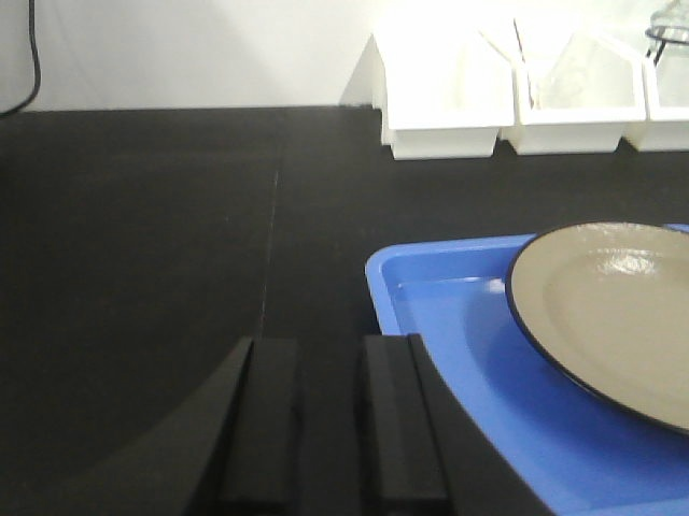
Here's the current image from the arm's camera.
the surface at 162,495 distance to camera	0.065 m
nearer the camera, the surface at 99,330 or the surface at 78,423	The surface at 78,423
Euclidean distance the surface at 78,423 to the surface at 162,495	0.352 m
